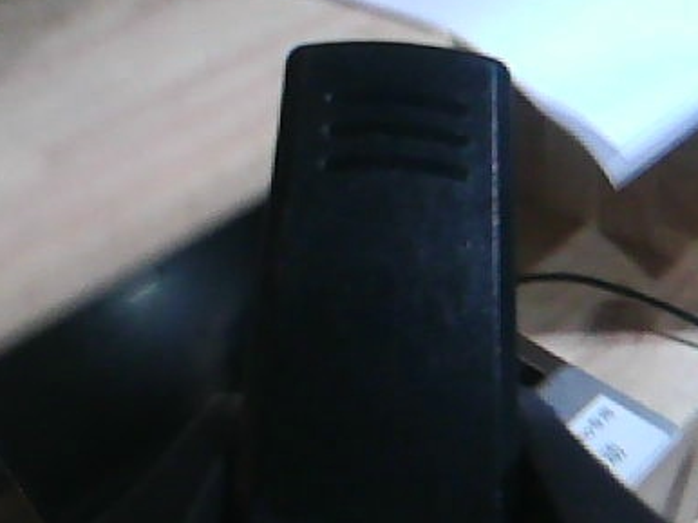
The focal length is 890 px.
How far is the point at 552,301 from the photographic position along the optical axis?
677 millimetres

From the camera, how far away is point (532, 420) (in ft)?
0.343

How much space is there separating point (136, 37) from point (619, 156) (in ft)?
0.612

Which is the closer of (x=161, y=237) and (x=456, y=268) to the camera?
(x=456, y=268)

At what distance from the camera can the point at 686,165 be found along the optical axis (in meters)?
0.629

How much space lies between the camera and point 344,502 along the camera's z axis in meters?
0.098

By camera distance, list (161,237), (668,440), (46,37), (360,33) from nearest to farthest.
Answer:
1. (161,237)
2. (360,33)
3. (46,37)
4. (668,440)

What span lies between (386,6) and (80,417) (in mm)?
357

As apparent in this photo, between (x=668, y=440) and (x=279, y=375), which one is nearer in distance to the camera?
(x=279, y=375)

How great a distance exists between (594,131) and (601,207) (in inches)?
18.74

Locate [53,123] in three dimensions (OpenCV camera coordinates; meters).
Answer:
(-0.097, -0.045, 0.295)

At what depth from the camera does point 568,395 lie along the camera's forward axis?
0.589m

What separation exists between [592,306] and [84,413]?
36.5 centimetres

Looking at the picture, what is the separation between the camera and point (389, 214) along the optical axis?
109 mm

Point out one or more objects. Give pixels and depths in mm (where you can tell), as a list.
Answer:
- stapler [384, 319]: 105 mm
- thin cable [684, 315]
- laptop [584, 393]: 588 mm

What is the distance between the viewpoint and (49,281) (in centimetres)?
22.8

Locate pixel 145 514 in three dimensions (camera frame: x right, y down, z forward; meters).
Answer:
(-0.019, 0.024, 0.088)

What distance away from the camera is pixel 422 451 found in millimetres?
99
